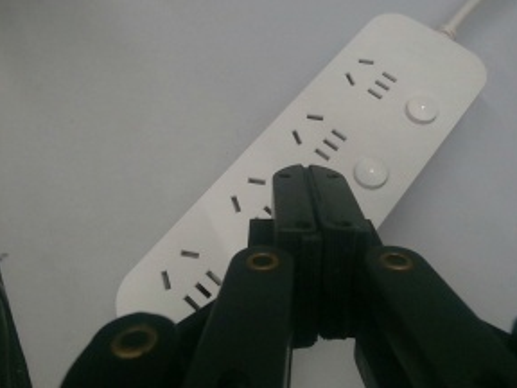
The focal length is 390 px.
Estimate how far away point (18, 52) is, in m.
0.246
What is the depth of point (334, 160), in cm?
17.7
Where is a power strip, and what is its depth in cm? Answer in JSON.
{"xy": [367, 124], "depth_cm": 18.4}
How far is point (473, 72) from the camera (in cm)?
19.3
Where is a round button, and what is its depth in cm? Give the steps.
Position in the image: (372, 171)
Opposite edges: (354, 173), (388, 173)
Size in the image = 388 - 354 = 34 px
Real size: about 1.5 cm
Distance from the camera = focal length * real size / size in the image = 390 * 1.5 / 34 = 17.2 cm
